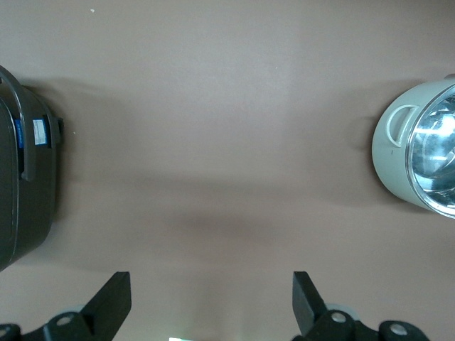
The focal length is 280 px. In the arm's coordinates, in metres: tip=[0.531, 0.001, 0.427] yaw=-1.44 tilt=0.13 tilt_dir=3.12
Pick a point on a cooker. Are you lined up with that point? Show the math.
Cooker: pixel (25, 171)
Going straight down, the gripper lands at: (228, 158)
Offset right in the image ≈ -0.335 m
Offset up in the image ≈ 0.007 m, ignoring height (the point only appears below the landing spot because of the viewpoint)
Image right, in the arm's axes = (cos(yaw), sin(yaw)) = (cos(-1.44), sin(-1.44)) = (0.130, -0.991)
Image up, in the arm's axes = (-sin(yaw), cos(yaw)) = (0.991, 0.130)
Move = offset right · image right + offset up · image up = -0.335 · (0.130, -0.991) + 0.007 · (0.991, 0.130) = (-0.037, 0.333) m
New position = tip + move = (0.531, 0.001) + (-0.037, 0.333) = (0.494, 0.334) m
Length of the move = √((-0.037)² + 0.333²) = 0.335 m
Lined up (within 0.02 m)? 0.335 ≥ 0.02, so no
